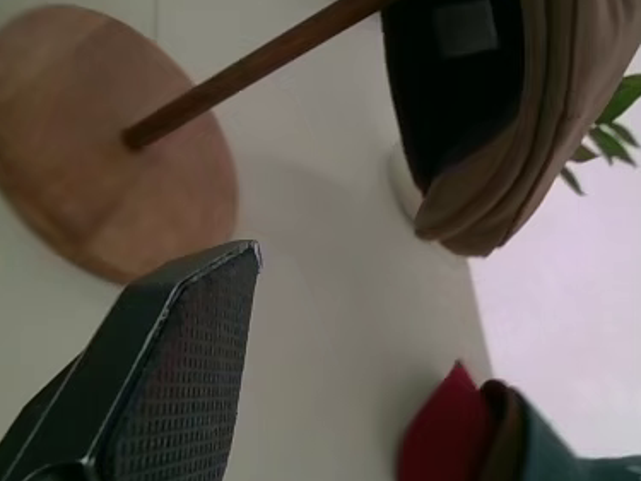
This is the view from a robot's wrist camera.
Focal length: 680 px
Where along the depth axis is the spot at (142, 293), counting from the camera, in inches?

3.1 inches.

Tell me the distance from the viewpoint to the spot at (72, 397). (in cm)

6.6 centimetres.

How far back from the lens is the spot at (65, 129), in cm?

32.0 centimetres.

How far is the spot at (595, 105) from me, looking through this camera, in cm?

19.9 centimetres.

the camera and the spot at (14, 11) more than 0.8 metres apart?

No.

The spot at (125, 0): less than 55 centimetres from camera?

Yes.

